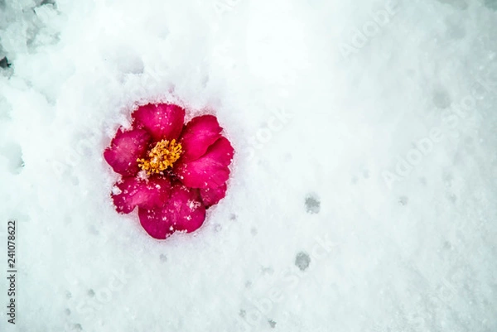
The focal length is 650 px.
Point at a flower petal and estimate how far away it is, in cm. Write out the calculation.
Pixel: (175, 214)
Edges: (143, 228), (201, 202)
Size in the image = √((201 - 143)² + (228 - 202)²) = 64 px
True size ≈ 3.3 cm
Depth = focal length · true size / size in the image = 650 · 3.3 / 64 = 33.5 cm
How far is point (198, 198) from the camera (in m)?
0.34
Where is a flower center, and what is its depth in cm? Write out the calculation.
Pixel: (161, 156)
Edges: (142, 169), (180, 144)
Size in the image = √((180 - 142)² + (169 - 144)²) = 45 px
True size ≈ 2.3 cm
Depth = focal length · true size / size in the image = 650 · 2.3 / 45 = 33.2 cm
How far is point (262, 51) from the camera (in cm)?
35.1
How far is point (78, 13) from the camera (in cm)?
34.9
